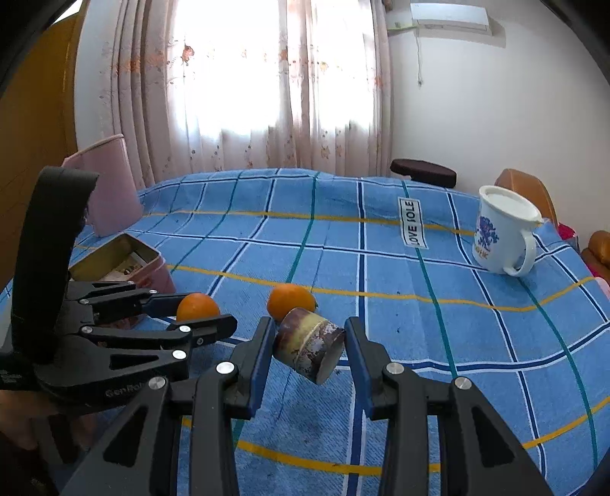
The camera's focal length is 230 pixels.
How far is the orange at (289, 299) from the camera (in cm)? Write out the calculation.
Actual size ≈ 3.9 cm
Endpoints: (267, 306), (311, 293)
Size in pixels = √((311 − 267)² + (306 − 293)²) = 46 px
Distance = focal length × actual size / size in pixels = 230 × 3.9 / 46 = 19.5 cm
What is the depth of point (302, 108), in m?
1.281
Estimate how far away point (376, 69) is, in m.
1.536
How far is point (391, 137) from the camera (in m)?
2.121
